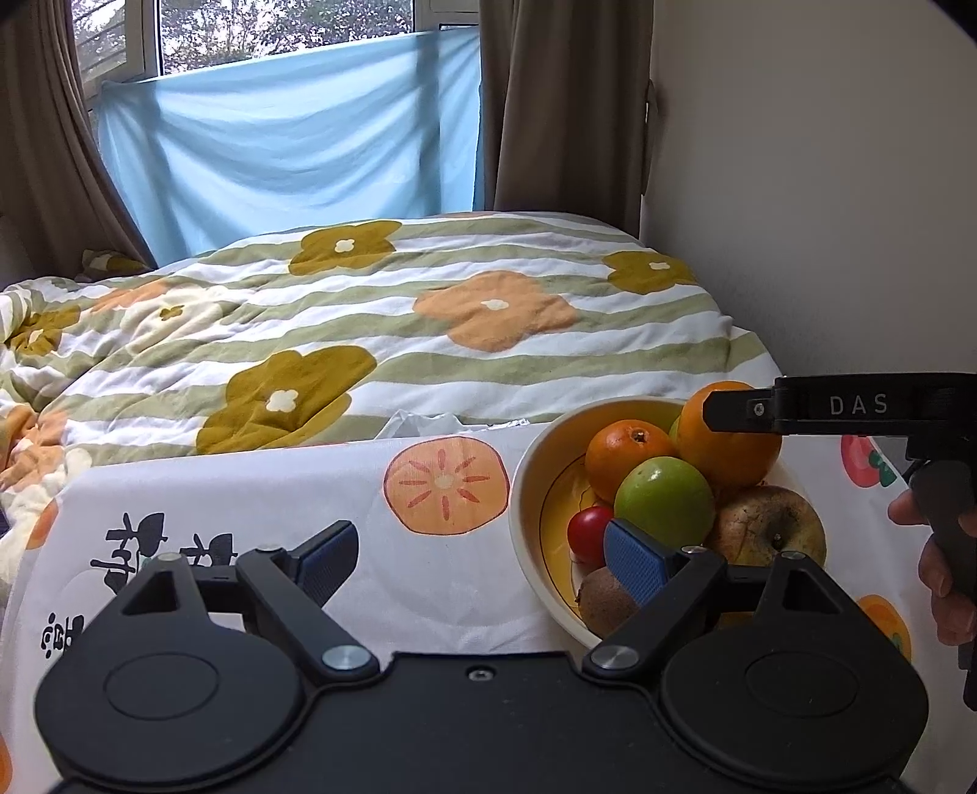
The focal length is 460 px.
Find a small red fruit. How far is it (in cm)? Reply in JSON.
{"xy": [590, 535], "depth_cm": 24.0}
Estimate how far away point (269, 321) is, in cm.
82.0
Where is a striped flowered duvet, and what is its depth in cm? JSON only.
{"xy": [428, 318], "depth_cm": 78.5}
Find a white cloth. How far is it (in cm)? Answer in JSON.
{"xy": [306, 489], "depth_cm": 29.4}
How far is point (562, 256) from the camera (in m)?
0.987
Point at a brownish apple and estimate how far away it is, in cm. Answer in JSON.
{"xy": [770, 532], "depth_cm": 18.9}
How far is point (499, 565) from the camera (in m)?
0.256
